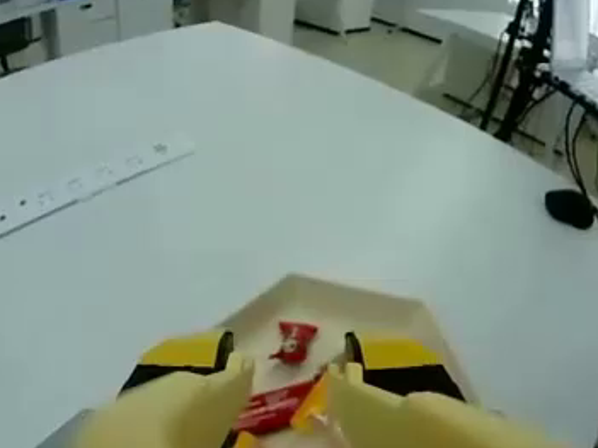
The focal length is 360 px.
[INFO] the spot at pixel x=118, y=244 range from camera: 32.5 cm
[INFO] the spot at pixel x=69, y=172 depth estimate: 39.0 cm
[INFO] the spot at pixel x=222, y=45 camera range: 79.5 cm
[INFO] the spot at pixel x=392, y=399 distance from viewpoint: 7.1 cm
